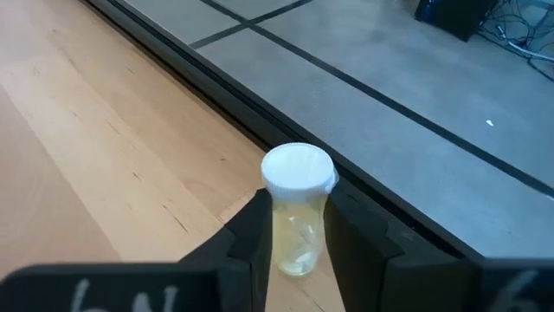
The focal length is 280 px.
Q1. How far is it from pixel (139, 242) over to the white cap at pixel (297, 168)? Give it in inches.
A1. approximately 3.8 inches

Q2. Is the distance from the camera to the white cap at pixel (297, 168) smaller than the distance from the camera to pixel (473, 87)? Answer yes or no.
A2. yes

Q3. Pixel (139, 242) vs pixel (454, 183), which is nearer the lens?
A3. pixel (139, 242)

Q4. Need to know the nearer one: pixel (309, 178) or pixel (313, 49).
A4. pixel (309, 178)

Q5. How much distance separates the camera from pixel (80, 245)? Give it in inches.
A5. approximately 5.5 inches

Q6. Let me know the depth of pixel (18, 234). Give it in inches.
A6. approximately 5.6 inches

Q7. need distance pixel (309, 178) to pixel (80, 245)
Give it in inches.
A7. approximately 4.9 inches

